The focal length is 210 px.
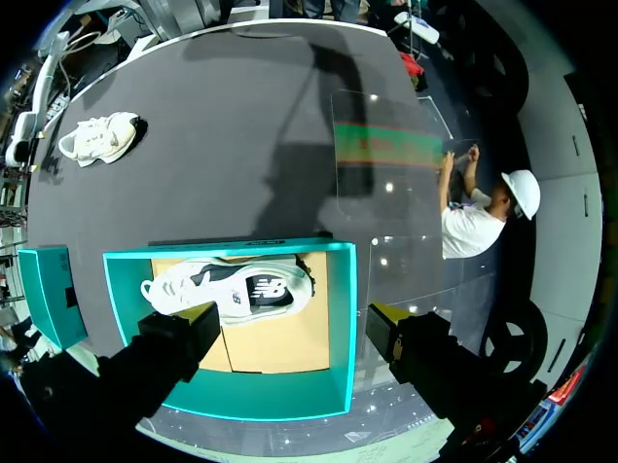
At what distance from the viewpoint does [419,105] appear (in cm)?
40.5

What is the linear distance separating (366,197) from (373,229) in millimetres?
62

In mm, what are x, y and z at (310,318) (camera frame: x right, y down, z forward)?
(4, 167, 372)

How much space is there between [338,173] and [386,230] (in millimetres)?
147

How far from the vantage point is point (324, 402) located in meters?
0.27

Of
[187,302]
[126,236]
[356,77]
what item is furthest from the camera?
[356,77]

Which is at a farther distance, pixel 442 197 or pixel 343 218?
pixel 442 197

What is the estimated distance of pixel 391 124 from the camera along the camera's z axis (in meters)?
0.39

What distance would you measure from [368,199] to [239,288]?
0.28 metres

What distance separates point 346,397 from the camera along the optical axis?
247 millimetres

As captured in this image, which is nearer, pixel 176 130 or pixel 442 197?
pixel 176 130

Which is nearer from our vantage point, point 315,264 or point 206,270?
point 206,270

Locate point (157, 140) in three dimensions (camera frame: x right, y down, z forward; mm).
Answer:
(-330, -201, 328)

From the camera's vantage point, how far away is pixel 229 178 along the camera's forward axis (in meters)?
0.35

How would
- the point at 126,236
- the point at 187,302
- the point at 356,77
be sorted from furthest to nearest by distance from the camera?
the point at 356,77
the point at 126,236
the point at 187,302

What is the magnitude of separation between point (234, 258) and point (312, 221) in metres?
0.16

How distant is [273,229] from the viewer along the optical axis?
1.199 feet

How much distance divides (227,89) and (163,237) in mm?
344

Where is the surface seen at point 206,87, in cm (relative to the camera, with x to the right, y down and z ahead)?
(-22.8, -32.8, 33.8)

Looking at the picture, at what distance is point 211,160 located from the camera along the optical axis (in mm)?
347

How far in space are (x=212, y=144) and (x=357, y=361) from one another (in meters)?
0.55

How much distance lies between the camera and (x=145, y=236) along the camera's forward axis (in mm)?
330

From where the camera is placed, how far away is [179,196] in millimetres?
340
